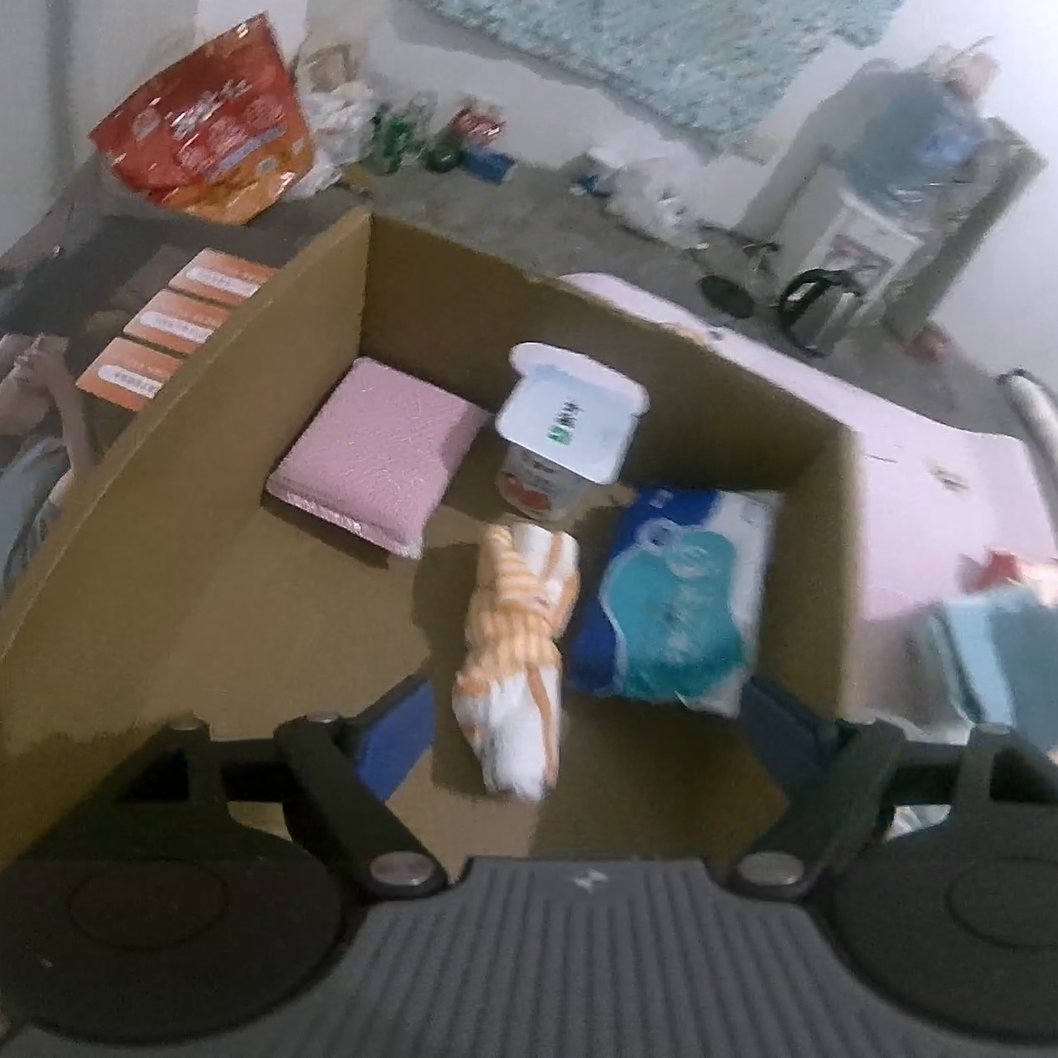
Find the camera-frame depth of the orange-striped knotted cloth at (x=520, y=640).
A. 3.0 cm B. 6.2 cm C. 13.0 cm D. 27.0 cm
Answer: D
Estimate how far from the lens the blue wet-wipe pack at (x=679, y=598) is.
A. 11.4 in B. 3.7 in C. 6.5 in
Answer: A
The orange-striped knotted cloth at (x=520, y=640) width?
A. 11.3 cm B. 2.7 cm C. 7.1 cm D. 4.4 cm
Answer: D
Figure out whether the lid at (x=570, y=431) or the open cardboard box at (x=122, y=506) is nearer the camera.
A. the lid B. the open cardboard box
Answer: B
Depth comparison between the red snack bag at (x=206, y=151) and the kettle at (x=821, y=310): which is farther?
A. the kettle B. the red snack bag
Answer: A
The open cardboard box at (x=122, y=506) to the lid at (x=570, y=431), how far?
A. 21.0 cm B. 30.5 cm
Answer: A
